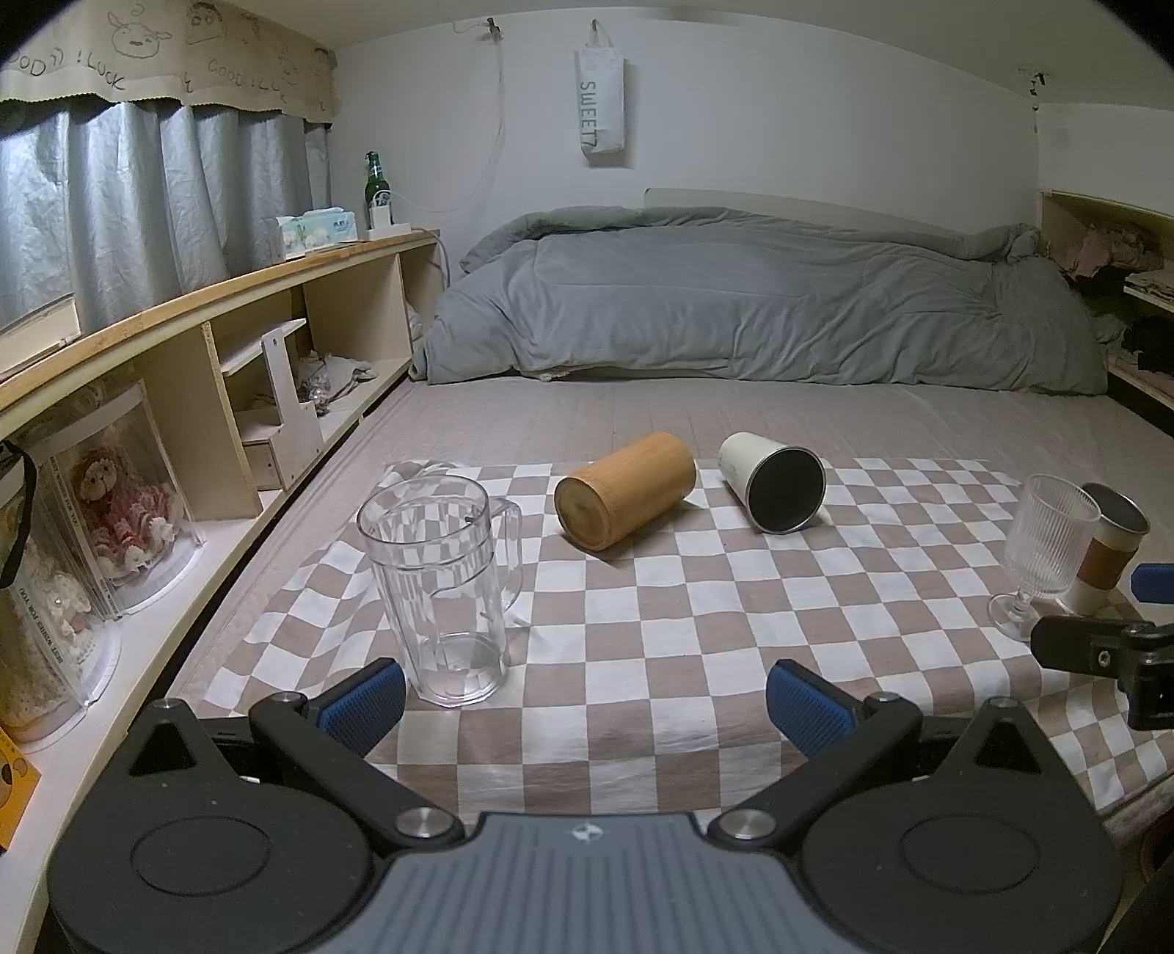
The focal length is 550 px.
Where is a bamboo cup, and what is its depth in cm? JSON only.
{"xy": [633, 485], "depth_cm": 46.1}
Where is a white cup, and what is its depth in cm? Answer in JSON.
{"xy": [780, 481], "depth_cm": 47.8}
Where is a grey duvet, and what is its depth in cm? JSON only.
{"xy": [723, 293], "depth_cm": 108.8}
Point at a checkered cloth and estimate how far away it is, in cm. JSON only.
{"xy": [642, 650], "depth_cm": 37.5}
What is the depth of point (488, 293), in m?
1.059
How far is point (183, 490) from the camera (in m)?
0.558
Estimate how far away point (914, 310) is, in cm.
109.4
